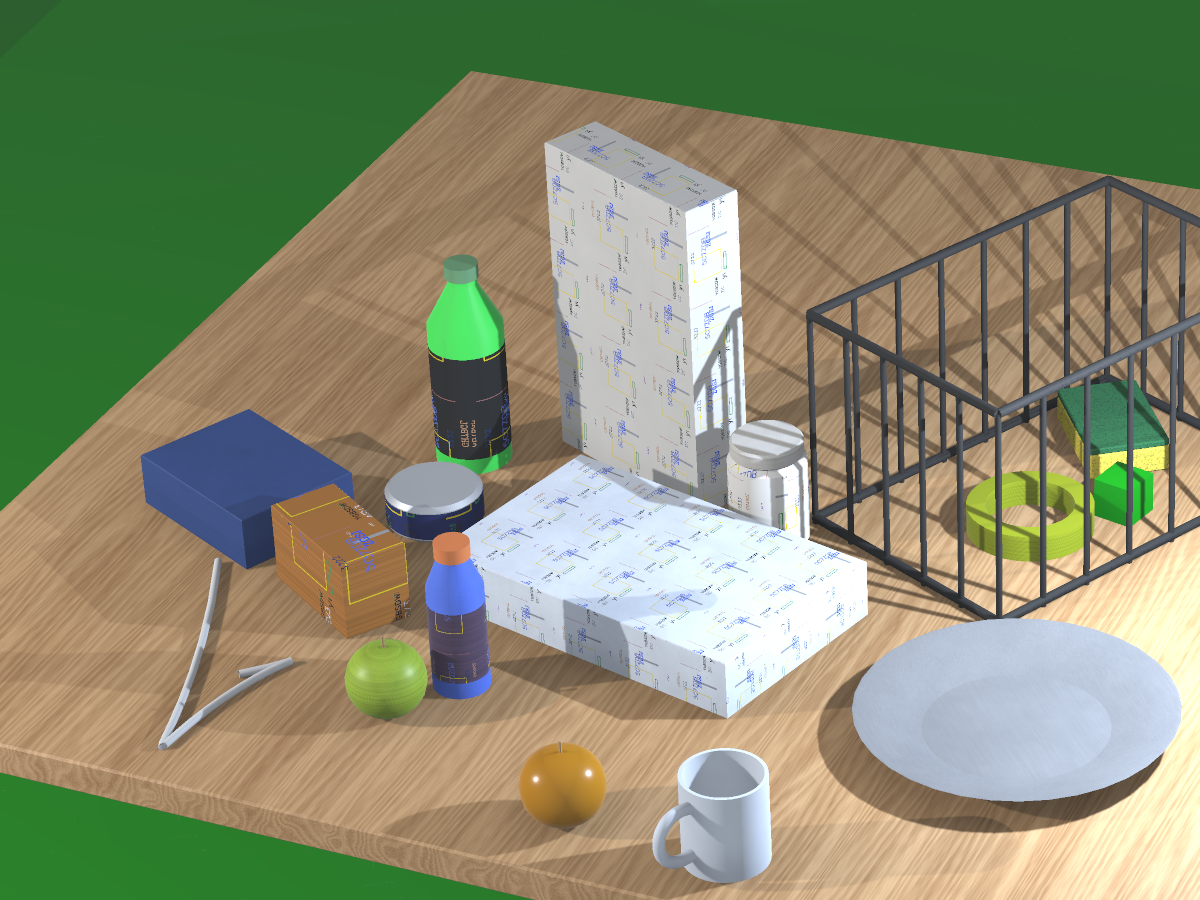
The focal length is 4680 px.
**Question:** what is distance of the spot at [412, 103] to the camera
[A] 11.71 metres
[B] 6.54 metres
[C] 20.94 metres
**Answer:** [B]

**Question:** Checking: how far is the bottle at [457, 620] from my camera right now?
[A] 2.56 metres
[B] 3.77 metres
[C] 5.54 metres
[D] 8.14 metres
**Answer:** [B]

**Question:** Camera-to-mug at [720, 817] range?
[A] 3.54 metres
[B] 12.64 metres
[C] 6.69 metres
**Answer:** [A]

**Question:** Which has the larger distance to the camera, the spot at [1144, 233] or the spot at [848, 119]?
[A] the spot at [848, 119]
[B] the spot at [1144, 233]
**Answer:** [A]

